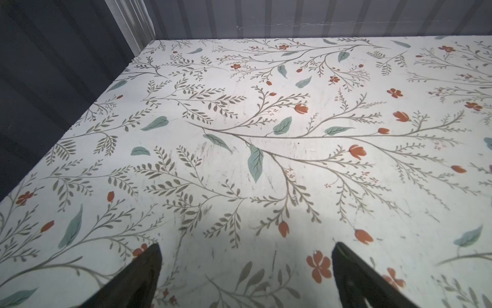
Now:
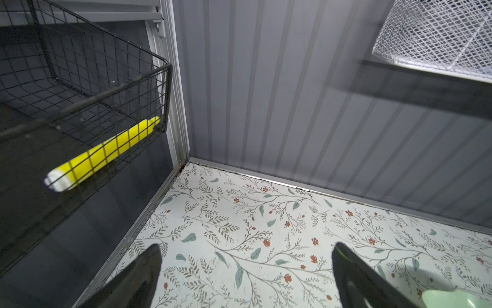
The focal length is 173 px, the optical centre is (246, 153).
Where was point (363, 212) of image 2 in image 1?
[473, 43]
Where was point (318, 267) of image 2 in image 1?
[414, 126]
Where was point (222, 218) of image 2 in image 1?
[214, 91]
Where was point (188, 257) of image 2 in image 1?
[154, 148]
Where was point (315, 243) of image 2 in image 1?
[396, 95]
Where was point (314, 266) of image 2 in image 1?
[405, 126]
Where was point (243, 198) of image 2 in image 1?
[247, 62]
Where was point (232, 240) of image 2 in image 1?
[235, 115]
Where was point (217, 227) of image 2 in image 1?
[206, 102]
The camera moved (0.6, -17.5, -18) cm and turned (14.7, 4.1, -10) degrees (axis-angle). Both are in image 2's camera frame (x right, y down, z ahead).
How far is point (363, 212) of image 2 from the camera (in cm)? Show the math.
In image 1: (473, 43)
Lens distortion: small, but non-square pixels can throw off triangulation
Depth by eye: about 48.5 cm
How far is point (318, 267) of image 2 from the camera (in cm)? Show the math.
In image 1: (414, 126)
Lens distortion: small, but non-square pixels can throw off triangulation
Depth by eye: about 36.8 cm
